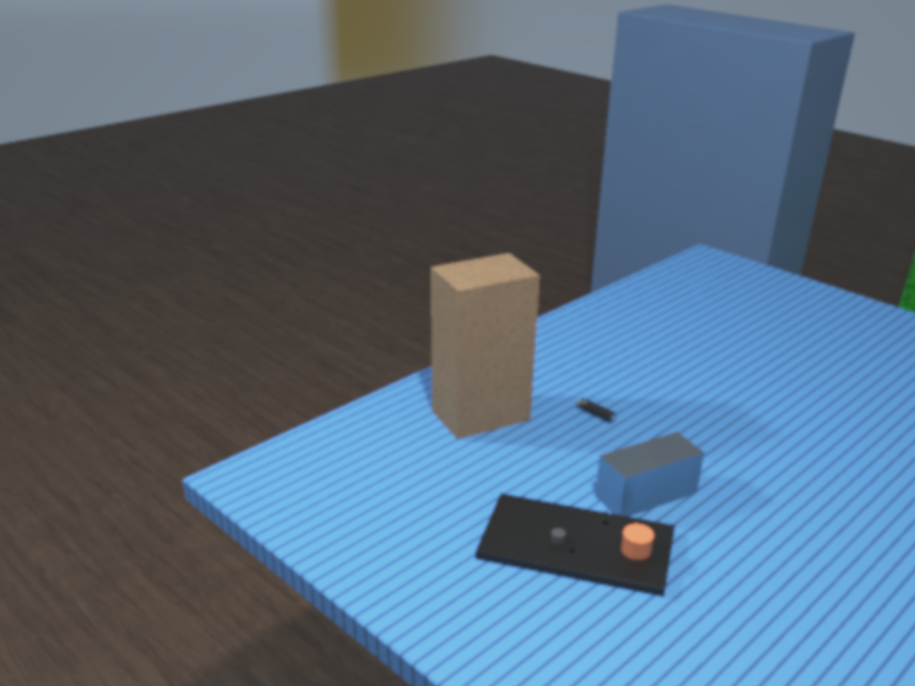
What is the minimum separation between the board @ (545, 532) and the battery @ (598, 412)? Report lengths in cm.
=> 18.2
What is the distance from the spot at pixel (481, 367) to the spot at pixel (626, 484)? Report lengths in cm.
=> 21.7
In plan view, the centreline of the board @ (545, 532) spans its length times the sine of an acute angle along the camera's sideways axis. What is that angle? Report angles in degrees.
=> 74
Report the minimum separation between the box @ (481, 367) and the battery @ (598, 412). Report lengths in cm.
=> 6.3
